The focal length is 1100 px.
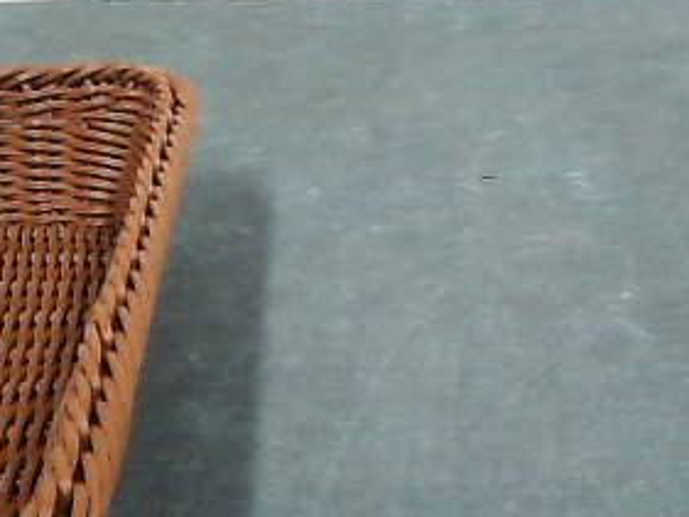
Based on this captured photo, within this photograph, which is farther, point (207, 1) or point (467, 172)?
point (207, 1)

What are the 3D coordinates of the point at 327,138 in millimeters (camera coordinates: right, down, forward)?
(-8, -57, 539)

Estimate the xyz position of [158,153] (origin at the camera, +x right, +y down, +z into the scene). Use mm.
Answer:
(-61, -34, 374)

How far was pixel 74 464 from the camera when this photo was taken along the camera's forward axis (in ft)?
0.79

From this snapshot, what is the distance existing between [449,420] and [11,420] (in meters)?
0.13

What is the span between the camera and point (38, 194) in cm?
44.3

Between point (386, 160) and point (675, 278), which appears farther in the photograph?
point (386, 160)

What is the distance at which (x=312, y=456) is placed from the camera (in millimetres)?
330

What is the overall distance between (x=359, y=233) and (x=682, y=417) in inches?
6.41

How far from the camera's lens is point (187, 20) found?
27.58 inches

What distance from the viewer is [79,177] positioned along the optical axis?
441 mm

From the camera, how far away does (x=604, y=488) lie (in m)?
0.31

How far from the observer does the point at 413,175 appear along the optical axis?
0.50 m

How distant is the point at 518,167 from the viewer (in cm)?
50.4

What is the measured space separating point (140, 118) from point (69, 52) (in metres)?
0.25

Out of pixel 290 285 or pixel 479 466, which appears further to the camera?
pixel 290 285

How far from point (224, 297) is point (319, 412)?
0.08 m

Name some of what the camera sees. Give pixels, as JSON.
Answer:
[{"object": "wicker basket", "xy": [67, 339]}]
